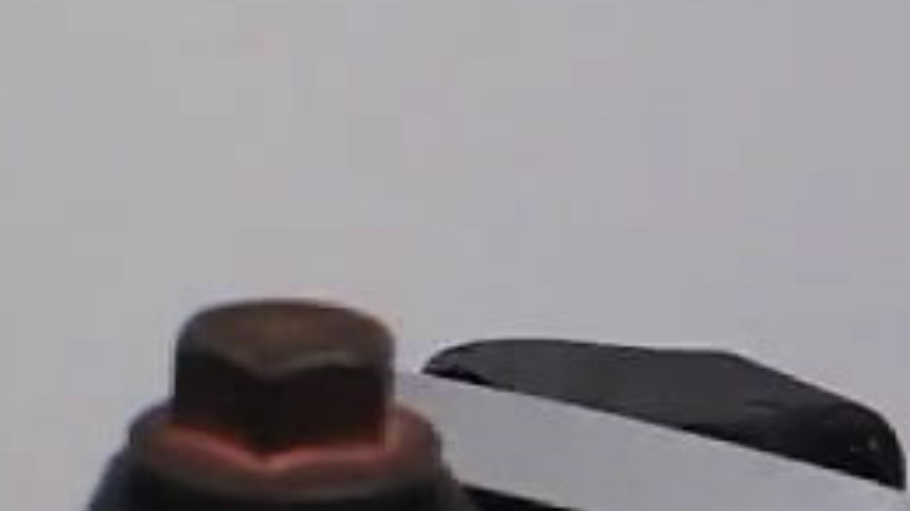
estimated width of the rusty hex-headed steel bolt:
0.014 metres
